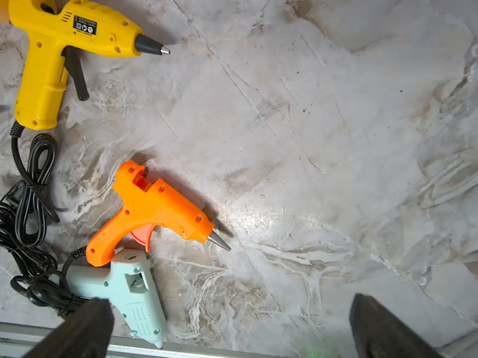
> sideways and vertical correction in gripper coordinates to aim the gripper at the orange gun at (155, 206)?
left: 0.073m, down: 0.050m
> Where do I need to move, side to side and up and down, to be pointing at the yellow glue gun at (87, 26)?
left: 0.116m, up: 0.089m
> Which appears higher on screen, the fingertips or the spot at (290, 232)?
the spot at (290, 232)
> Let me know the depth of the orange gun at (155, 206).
0.236m
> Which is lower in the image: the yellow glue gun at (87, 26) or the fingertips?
the fingertips
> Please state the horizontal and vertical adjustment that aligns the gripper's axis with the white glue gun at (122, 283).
left: 0.114m, down: 0.131m
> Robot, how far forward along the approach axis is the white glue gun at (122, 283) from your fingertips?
0.120m
